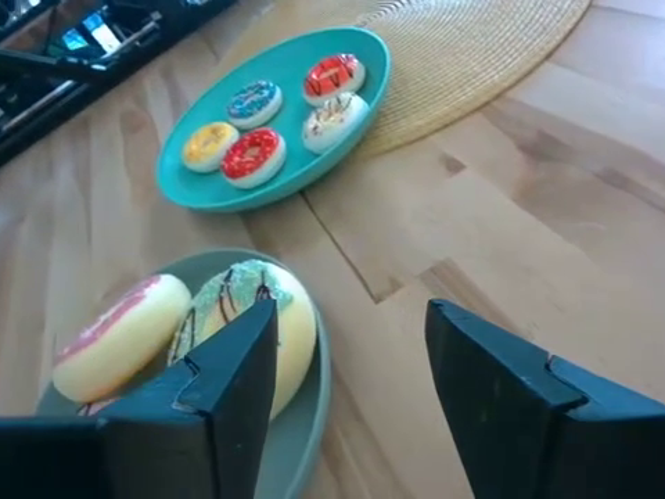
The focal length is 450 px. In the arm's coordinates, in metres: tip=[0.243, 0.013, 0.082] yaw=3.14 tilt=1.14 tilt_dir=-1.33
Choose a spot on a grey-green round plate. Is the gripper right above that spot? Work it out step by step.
Grey-green round plate: pixel (297, 427)
Going straight down, the gripper lands at: (464, 444)
Error right in the image ≈ -0.069 m
Error up in the image ≈ 0.016 m
Image right, in the arm's axes = (cos(yaw), sin(yaw)) = (cos(3.14), sin(3.14)) = (-1.000, 0.002)
Image up, in the arm's axes = (-sin(yaw), cos(yaw)) = (-0.002, -1.000)
Move = error right · image right + error up · image up = -0.069 · (-1.000, 0.002) + 0.016 · (-0.002, -1.000) = (0.069, -0.016) m
Goal = tip + move = (0.243, 0.013) + (0.069, -0.016) = (0.312, -0.003) m
Distance to move = √(0.069² + (-0.016)²) = 0.071 m
Lined up (within 0.02 m)? 0.071 ≥ 0.02, so no
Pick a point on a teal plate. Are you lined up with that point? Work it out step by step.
Teal plate: pixel (198, 191)
Going straight down, the gripper lands at: (464, 444)
Error right in the image ≈ -0.157 m
Error up in the image ≈ 0.209 m
Image right, in the arm's axes = (cos(yaw), sin(yaw)) = (cos(3.14), sin(3.14)) = (-1.000, 0.002)
Image up, in the arm's axes = (-sin(yaw), cos(yaw)) = (-0.002, -1.000)
Move = error right · image right + error up · image up = -0.157 · (-1.000, 0.002) + 0.209 · (-0.002, -1.000) = (0.157, -0.209) m
Goal = tip + move = (0.243, 0.013) + (0.157, -0.209) = (0.400, -0.196) m
Distance to move = √(0.157² + (-0.209)²) = 0.261 m
Lined up (within 0.02 m)? 0.261 ≥ 0.02, so no
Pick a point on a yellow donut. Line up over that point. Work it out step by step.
Yellow donut: pixel (211, 140)
Going straight down, the gripper lands at: (464, 444)
Error right in the image ≈ -0.140 m
Error up in the image ≈ 0.246 m
Image right, in the arm's axes = (cos(yaw), sin(yaw)) = (cos(3.14), sin(3.14)) = (-1.000, 0.002)
Image up, in the arm's axes = (-sin(yaw), cos(yaw)) = (-0.002, -1.000)
Move = error right · image right + error up · image up = -0.140 · (-1.000, 0.002) + 0.246 · (-0.002, -1.000) = (0.140, -0.246) m
Goal = tip + move = (0.243, 0.013) + (0.140, -0.246) = (0.383, -0.233) m
Distance to move = √(0.140² + (-0.246)²) = 0.283 m
Lined up before moving (within 0.02 m)? 0.283 ≥ 0.02, so no
